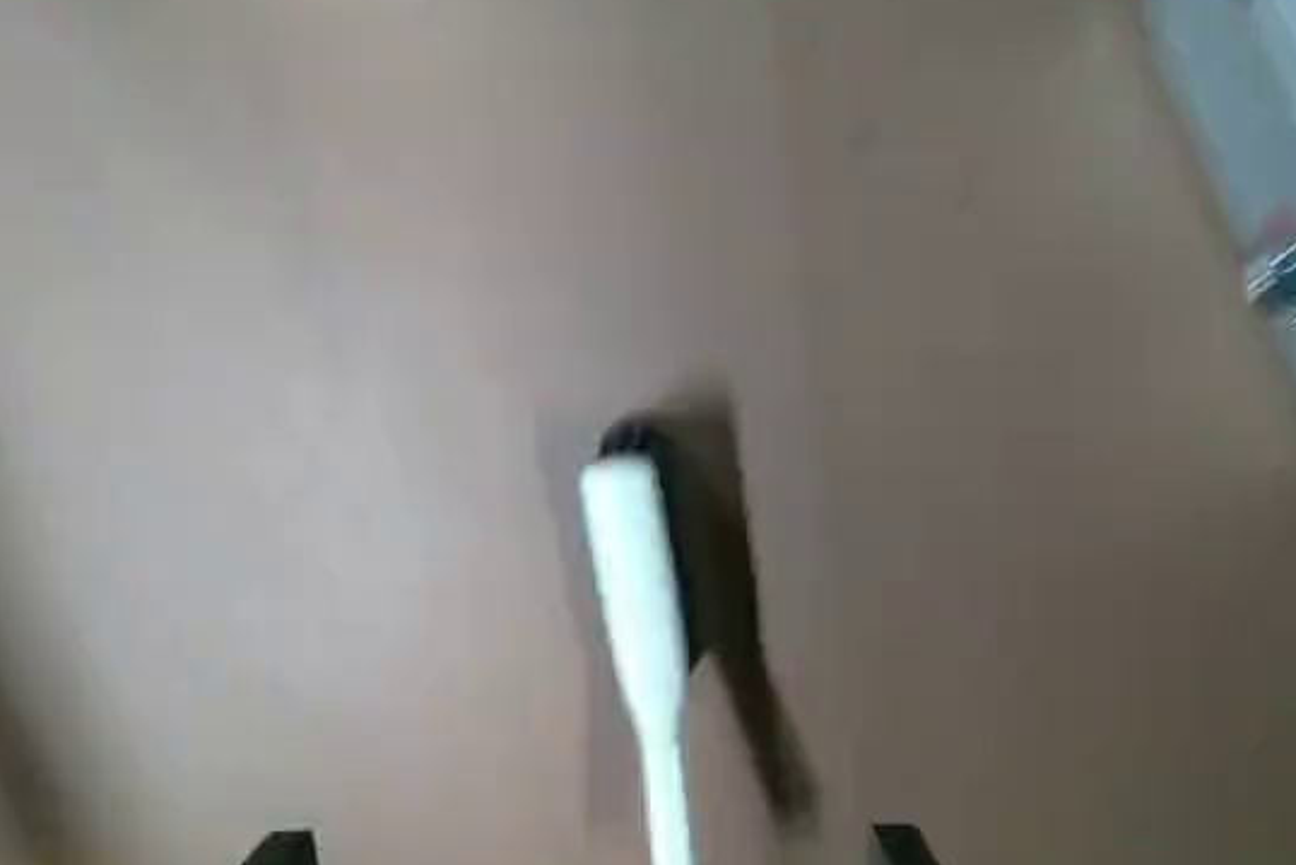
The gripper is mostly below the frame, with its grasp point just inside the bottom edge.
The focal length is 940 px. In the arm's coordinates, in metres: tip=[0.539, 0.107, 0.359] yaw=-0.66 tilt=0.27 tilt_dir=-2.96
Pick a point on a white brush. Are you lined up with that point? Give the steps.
White brush: pixel (620, 485)
Where the gripper would land: (764, 400)
Error right in the picture ≈ -0.065 m
Error up in the picture ≈ -0.033 m
Picture right, in the arm's axes = (cos(yaw), sin(yaw)) = (cos(-0.66), sin(-0.66)) = (0.790, -0.613)
Picture up, in the arm's axes = (-sin(yaw), cos(yaw)) = (0.613, 0.790)
Move = error right * picture right + error up * picture up = -0.065 * (0.790, -0.613) + (-0.033) * (0.613, 0.790) = (-0.072, 0.014) m
Target = tip + move = (0.539, 0.107) + (-0.072, 0.014) = (0.467, 0.121) m
Length of the move = sqrt((-0.072)^2 + 0.014^2) = 0.073 m
Lined up (within 0.02 m)? 0.073 >= 0.02, so no
